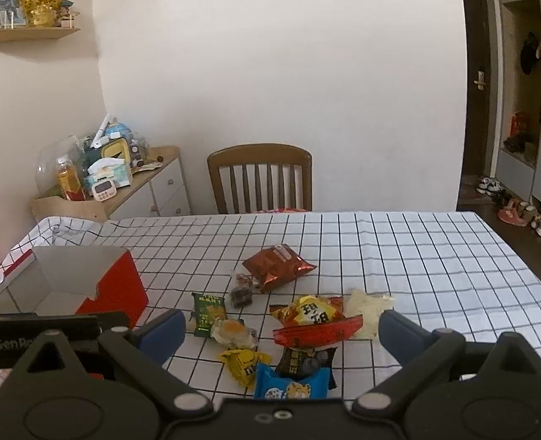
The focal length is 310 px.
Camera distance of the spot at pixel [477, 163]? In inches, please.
104.1 inches
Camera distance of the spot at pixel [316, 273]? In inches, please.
20.7 inches
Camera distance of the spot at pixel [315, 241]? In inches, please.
24.3 inches
